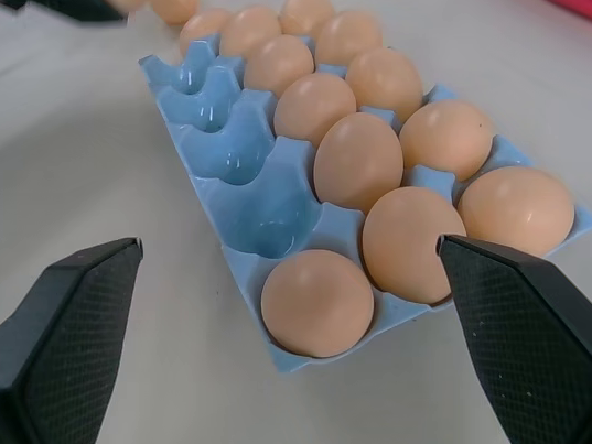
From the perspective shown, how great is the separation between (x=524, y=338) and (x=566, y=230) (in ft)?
0.208

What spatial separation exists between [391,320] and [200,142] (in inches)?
3.75

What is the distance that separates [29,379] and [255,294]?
0.214ft

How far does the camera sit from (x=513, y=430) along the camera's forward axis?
7.6cm

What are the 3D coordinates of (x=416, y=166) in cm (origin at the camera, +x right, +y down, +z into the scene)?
(3.8, -1.7, 13.9)

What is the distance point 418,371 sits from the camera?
116 millimetres

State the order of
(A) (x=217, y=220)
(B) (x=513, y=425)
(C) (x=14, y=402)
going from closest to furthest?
(C) (x=14, y=402) → (B) (x=513, y=425) → (A) (x=217, y=220)

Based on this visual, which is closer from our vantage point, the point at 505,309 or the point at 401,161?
the point at 505,309

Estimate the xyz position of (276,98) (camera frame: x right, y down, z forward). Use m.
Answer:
(-0.008, -0.048, 0.168)

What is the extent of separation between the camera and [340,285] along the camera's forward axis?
0.102 m

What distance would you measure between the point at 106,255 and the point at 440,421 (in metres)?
0.087

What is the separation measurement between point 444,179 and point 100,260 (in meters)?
0.100

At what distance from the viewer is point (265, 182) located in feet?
0.474

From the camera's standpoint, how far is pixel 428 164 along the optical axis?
0.139m

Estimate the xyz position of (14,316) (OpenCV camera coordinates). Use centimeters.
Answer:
(-4.0, 1.4, 6.0)

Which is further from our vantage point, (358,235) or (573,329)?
(358,235)

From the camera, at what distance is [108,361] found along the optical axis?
78 mm

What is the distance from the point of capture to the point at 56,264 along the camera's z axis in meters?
0.072

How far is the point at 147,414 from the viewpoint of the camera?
0.115 meters

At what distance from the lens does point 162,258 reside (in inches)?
5.92

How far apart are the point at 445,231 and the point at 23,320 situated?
0.294 ft

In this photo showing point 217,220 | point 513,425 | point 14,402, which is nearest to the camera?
point 14,402

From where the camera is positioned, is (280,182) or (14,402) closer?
(14,402)
